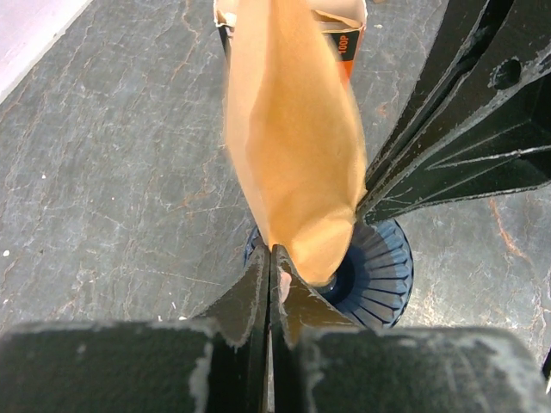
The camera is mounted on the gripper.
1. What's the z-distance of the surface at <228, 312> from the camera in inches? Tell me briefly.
Around 3.2 inches.
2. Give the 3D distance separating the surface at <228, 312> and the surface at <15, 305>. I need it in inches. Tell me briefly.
The distance is about 17.2 inches.
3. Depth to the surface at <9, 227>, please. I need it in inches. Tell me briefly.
Roughly 17.2 inches from the viewpoint.
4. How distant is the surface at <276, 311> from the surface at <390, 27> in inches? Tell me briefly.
It comes to 19.7 inches.
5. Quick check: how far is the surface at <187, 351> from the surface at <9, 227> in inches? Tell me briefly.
Looks like 20.0 inches.
